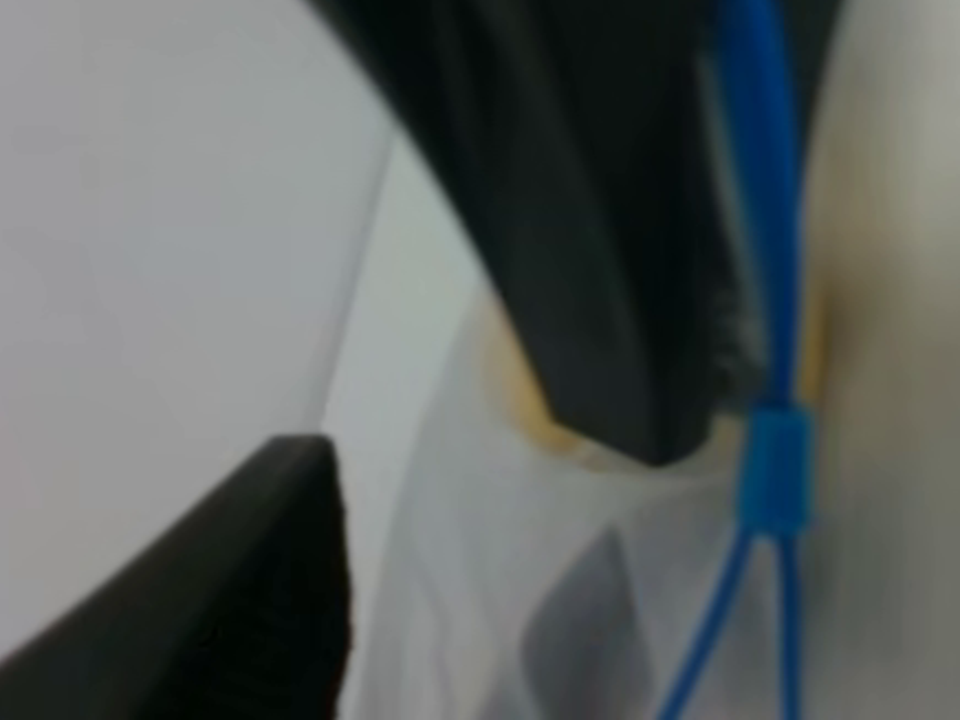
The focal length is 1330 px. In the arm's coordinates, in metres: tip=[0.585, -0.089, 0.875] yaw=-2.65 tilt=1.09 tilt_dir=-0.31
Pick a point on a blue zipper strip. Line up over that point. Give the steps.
Blue zipper strip: pixel (758, 146)
Going straight down, the gripper lands at: (724, 526)
Error right in the picture ≈ 0.012 m
Error up in the picture ≈ 0.033 m
Picture right, in the arm's axes = (cos(yaw), sin(yaw)) = (cos(-2.65), sin(-2.65)) = (-0.882, -0.472)
Picture up, in the arm's axes = (-sin(yaw), cos(yaw)) = (0.472, -0.882)
Move = error right * picture right + error up * picture up = 0.012 * (-0.882, -0.472) + 0.033 * (0.472, -0.882) = (0.005, -0.035) m
Goal = tip + move = (0.585, -0.089) + (0.005, -0.035) = (0.590, -0.124) m
Length of the move = sqrt(0.005^2 + (-0.035)^2) = 0.035 m
Lined up before moving (within 0.02 m)? 0.035 >= 0.02, so no
